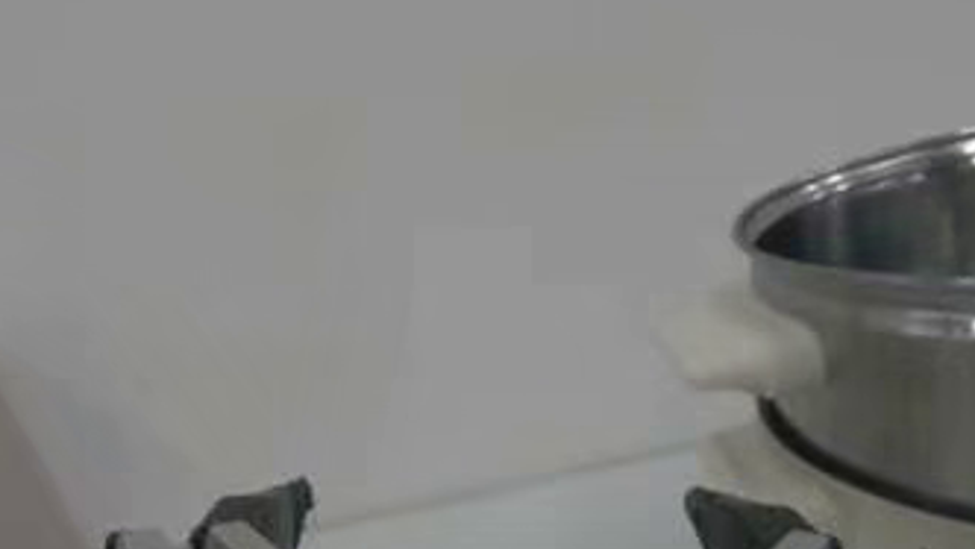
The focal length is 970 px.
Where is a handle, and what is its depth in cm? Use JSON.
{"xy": [744, 350], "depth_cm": 33.1}
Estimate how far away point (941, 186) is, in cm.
46.1
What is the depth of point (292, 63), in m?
0.653
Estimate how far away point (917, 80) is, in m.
0.653
